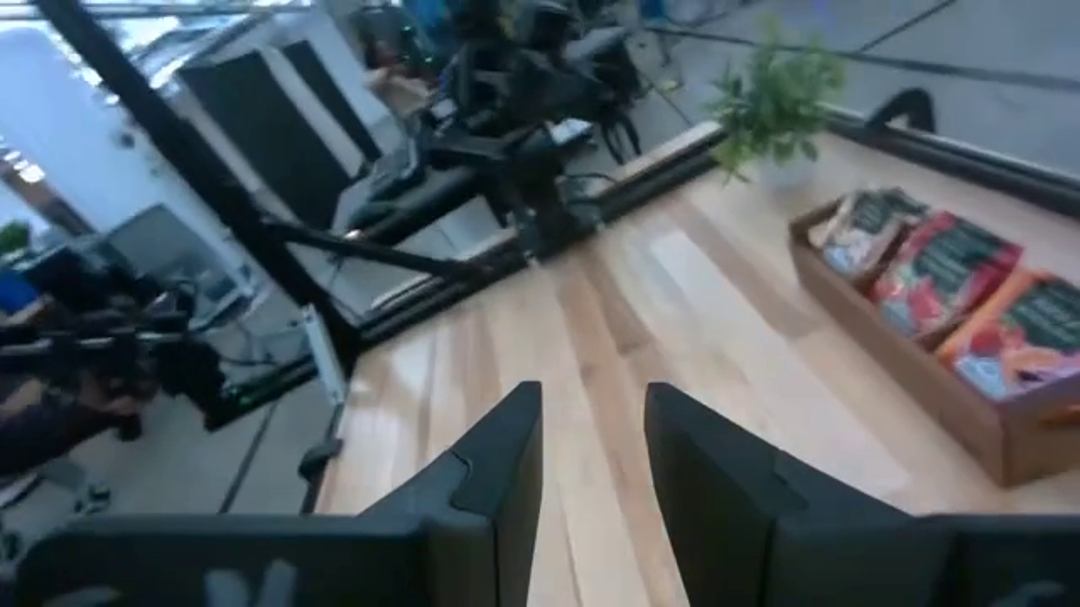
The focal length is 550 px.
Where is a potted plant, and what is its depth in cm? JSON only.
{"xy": [766, 110], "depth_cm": 56.3}
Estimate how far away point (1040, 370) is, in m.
0.282
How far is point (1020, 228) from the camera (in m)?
0.430
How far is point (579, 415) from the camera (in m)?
0.502
